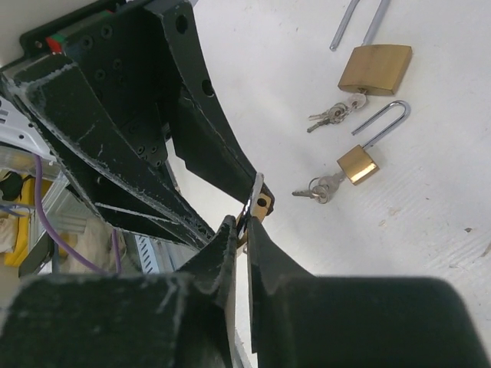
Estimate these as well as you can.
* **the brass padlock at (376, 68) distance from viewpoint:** 27.9 cm
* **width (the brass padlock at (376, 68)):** 5.6 cm
